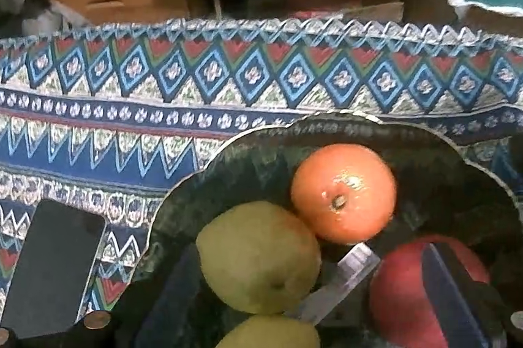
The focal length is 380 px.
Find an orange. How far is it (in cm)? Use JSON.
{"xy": [343, 189], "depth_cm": 21.1}
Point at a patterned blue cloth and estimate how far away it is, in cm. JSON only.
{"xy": [95, 120], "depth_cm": 28.1}
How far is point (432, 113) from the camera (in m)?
0.289
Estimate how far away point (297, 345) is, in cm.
17.3
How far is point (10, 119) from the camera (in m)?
0.266
